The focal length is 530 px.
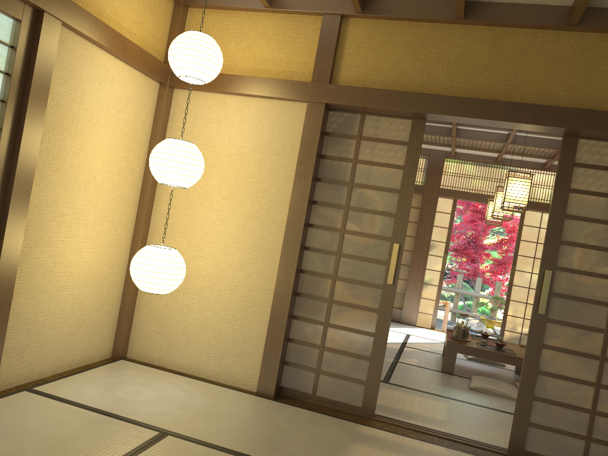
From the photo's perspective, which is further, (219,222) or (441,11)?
(219,222)

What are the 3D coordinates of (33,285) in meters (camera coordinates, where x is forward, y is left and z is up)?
(3.29, 1.69, -0.36)

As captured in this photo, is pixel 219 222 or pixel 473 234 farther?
pixel 473 234

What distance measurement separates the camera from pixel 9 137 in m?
2.92

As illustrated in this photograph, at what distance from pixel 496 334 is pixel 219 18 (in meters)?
8.52

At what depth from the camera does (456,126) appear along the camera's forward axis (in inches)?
263

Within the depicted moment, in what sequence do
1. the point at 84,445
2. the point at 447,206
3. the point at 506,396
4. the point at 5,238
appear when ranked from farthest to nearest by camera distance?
1. the point at 447,206
2. the point at 506,396
3. the point at 5,238
4. the point at 84,445

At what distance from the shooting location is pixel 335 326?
13.1 ft

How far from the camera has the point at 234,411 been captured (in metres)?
3.48

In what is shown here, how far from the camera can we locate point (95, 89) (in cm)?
352

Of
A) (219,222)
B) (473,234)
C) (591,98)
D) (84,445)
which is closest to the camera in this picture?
(84,445)

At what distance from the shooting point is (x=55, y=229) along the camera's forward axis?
3388 mm

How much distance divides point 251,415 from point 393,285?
1.35 m

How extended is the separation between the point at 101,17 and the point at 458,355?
224 inches

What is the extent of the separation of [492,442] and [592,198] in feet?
6.07

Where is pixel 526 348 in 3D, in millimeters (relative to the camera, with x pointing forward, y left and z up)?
(3618, -1532, -830)

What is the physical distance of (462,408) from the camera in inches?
177

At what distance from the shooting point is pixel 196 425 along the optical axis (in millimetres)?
3155

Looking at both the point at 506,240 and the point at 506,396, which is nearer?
the point at 506,396

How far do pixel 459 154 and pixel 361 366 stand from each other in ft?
19.0

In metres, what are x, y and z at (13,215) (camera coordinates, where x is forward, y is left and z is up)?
(2.98, 1.65, 0.07)

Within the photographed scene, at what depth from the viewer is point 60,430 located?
9.10ft

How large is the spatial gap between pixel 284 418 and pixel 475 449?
4.36 feet
